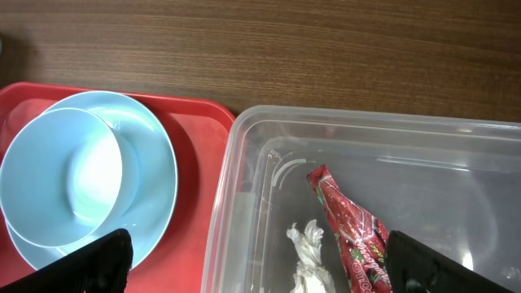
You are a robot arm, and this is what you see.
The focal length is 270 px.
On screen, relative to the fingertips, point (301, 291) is lower.
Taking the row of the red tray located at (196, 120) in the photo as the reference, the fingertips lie below it.
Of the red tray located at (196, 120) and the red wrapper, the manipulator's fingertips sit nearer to the red wrapper.
